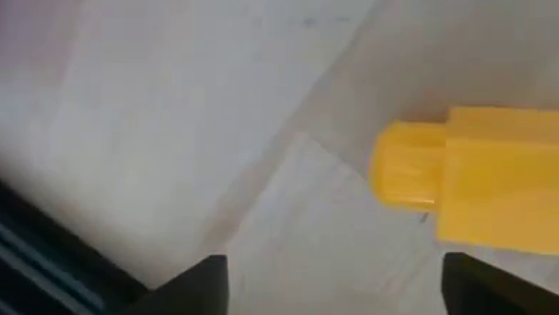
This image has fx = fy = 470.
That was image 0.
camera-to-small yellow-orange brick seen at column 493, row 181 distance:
4.7 inches
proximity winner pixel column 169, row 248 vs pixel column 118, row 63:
pixel column 118, row 63
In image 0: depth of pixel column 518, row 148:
4.5 inches
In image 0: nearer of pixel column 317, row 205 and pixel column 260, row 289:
pixel column 317, row 205
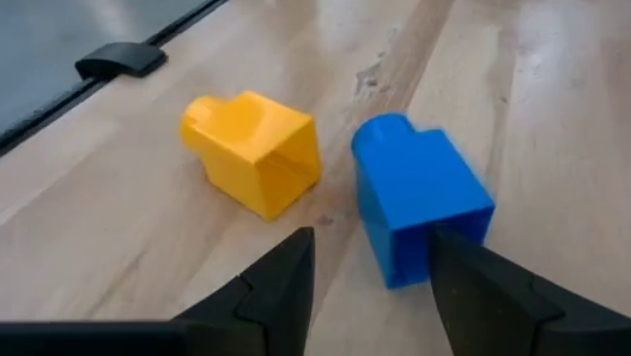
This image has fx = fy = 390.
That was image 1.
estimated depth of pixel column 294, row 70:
9.2 inches
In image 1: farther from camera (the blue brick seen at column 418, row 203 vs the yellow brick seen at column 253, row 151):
the yellow brick
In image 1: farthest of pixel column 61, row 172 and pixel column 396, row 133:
pixel column 61, row 172
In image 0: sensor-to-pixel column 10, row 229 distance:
9.3 inches
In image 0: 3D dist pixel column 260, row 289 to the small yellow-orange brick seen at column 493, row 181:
5.1 inches
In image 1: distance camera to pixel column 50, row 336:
1.4 inches
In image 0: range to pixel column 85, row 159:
8.7 inches
